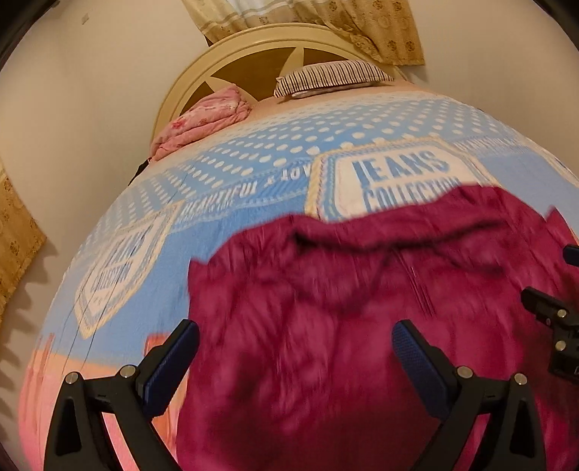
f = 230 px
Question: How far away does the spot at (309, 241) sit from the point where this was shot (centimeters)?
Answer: 24.2

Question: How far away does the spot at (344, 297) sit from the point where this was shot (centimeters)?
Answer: 19.3

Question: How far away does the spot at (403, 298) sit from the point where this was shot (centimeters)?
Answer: 18.0

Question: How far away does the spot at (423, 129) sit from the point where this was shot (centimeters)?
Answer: 46.8

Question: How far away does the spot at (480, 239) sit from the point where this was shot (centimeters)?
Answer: 18.8

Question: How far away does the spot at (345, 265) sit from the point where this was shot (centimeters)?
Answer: 21.6

